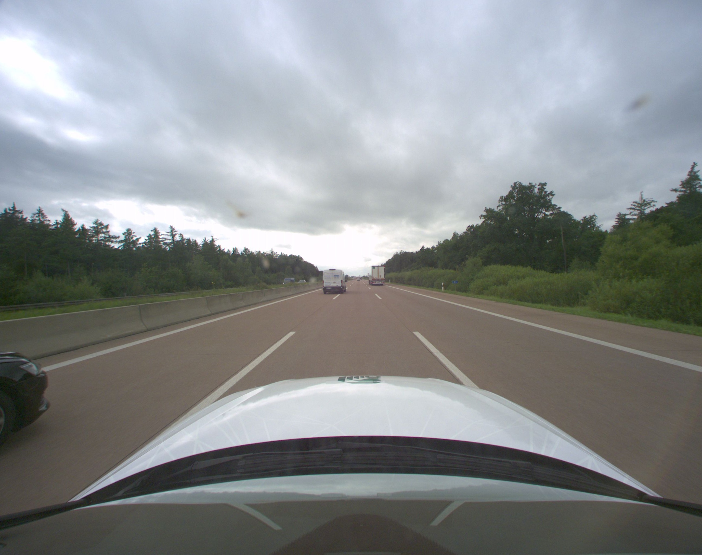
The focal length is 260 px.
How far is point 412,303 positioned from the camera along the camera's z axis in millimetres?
15108

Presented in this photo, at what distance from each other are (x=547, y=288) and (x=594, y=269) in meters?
7.70

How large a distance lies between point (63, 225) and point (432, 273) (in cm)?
9787

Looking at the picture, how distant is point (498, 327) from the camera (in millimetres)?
7804

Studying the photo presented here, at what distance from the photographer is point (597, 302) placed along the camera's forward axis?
14.0 m

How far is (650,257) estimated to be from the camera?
53.8ft

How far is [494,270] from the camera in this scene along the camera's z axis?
31.9 metres

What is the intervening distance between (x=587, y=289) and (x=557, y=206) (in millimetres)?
60740

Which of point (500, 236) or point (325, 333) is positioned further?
point (500, 236)

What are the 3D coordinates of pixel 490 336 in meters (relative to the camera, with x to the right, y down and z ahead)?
(3.37, 1.51, 6.59)

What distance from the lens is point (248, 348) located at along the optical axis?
5779mm

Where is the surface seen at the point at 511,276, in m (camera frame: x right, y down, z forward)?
(17.09, 0.06, 28.82)

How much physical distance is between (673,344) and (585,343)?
1.73 m

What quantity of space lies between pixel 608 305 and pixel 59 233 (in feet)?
365

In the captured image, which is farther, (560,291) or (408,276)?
(408,276)

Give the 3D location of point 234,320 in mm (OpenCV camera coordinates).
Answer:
(-4579, 1644, 9913)

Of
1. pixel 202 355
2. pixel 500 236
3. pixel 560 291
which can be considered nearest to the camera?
pixel 202 355

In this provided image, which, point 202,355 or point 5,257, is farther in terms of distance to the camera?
point 5,257

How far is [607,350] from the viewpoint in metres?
5.21

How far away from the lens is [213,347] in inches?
235

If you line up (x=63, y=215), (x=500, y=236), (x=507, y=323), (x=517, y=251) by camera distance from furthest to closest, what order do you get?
1. (x=63, y=215)
2. (x=500, y=236)
3. (x=517, y=251)
4. (x=507, y=323)

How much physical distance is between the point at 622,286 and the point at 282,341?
17.1 metres

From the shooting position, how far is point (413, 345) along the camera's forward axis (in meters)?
5.80
